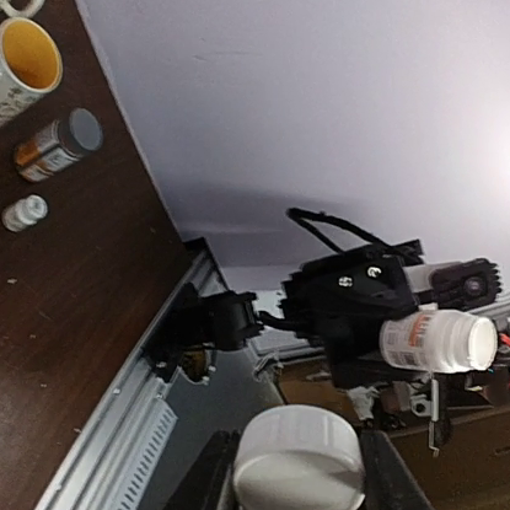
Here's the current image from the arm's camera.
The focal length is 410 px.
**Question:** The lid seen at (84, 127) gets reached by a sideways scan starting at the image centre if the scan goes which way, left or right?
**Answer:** left

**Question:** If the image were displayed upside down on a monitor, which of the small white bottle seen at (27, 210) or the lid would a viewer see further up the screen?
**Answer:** the small white bottle

